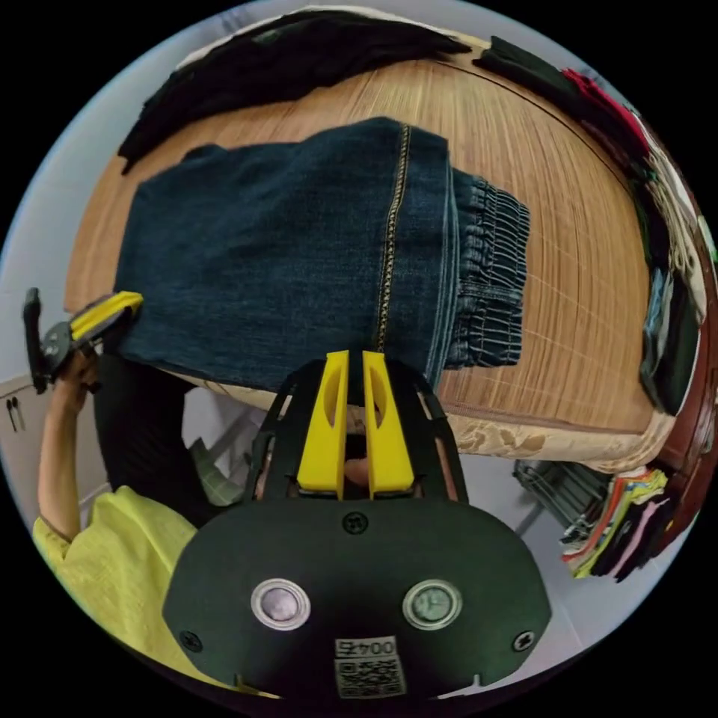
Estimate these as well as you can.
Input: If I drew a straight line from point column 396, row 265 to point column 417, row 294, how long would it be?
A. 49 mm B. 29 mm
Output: B
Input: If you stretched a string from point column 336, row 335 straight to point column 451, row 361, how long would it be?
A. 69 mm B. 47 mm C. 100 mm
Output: C
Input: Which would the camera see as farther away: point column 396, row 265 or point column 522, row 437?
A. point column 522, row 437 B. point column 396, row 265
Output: A
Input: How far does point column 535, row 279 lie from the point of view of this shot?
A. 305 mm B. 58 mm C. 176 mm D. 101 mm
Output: C
